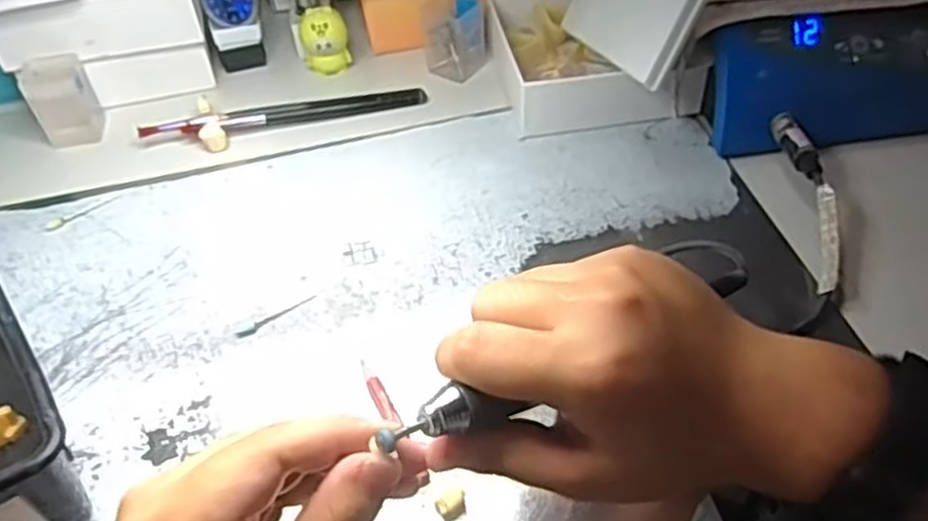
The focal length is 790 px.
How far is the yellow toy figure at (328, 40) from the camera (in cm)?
57.0
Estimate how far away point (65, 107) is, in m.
0.520
